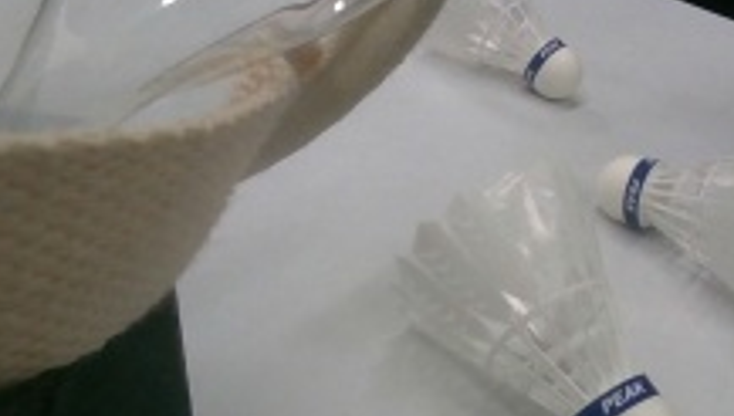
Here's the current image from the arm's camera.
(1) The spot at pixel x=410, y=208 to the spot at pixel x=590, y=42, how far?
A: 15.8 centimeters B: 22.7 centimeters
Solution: B
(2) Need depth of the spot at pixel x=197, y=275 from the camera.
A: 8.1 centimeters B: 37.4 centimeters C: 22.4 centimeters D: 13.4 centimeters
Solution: C
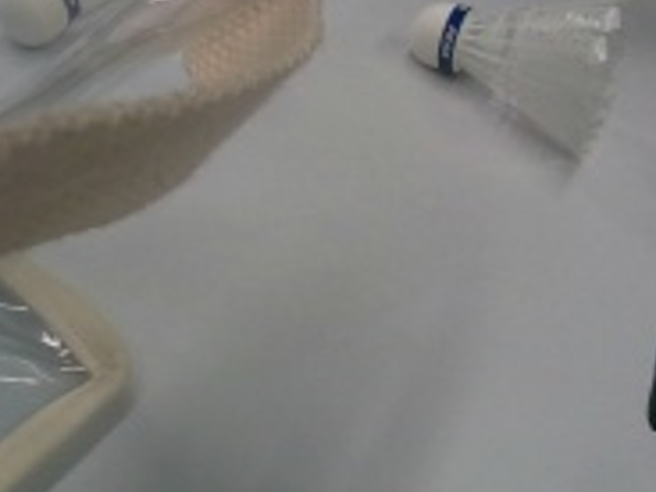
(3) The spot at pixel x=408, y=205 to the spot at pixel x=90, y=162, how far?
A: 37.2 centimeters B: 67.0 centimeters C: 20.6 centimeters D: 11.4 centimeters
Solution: C
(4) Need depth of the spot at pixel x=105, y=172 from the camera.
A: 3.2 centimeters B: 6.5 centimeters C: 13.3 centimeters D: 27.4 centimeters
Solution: B
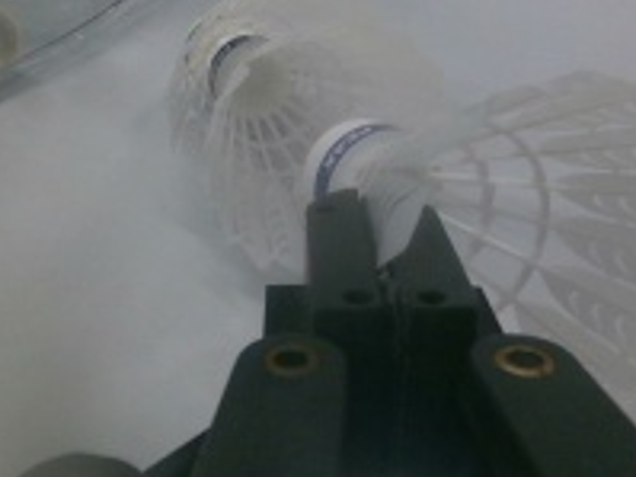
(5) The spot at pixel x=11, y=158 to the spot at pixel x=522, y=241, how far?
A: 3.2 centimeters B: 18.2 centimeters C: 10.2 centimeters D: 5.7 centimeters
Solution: B
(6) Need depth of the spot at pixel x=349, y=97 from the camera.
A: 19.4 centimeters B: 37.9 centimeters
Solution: A
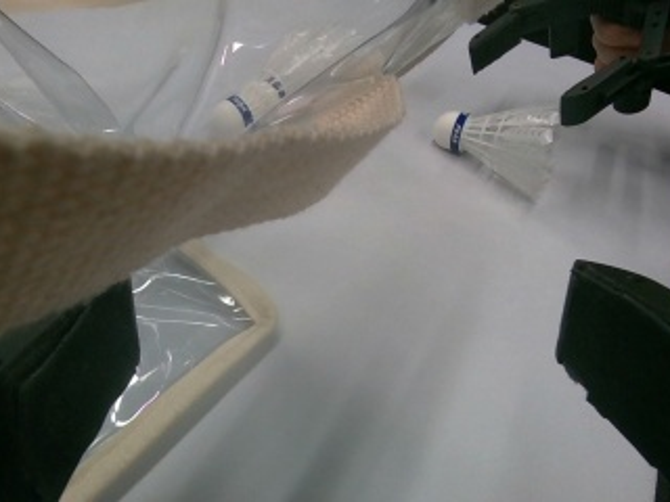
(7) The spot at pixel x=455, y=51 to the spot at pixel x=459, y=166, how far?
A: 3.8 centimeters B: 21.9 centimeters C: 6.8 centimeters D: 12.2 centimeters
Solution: B
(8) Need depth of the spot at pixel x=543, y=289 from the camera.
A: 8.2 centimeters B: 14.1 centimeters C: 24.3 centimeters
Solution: C
